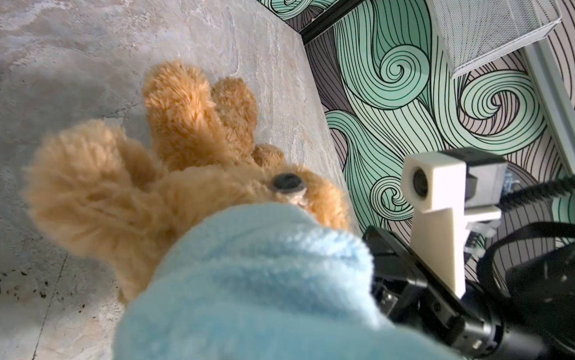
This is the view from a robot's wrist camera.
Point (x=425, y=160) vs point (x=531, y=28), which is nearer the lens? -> Point (x=425, y=160).
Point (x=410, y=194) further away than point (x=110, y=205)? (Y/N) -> Y.
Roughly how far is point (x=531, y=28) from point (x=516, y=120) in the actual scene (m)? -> 0.163 meters.
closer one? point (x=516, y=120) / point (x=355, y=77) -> Point (x=516, y=120).
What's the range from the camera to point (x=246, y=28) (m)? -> 0.490 meters.
